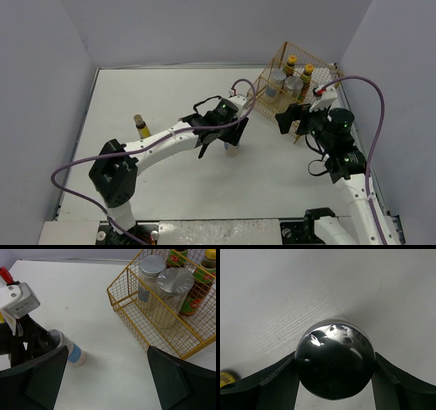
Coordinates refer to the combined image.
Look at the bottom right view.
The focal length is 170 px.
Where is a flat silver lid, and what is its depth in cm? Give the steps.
Pixel: (335, 361)
Edges: (303, 335), (366, 385)
Apparent size = √((366 − 303)² + (385 − 335)²) = 80 px
Physical size ≈ 5.6 cm
Depth = focal length × physical size / apparent size = 170 × 5.6 / 80 = 11.9 cm
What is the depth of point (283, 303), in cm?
25.2
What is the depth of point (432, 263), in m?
0.263
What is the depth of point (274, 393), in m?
0.089
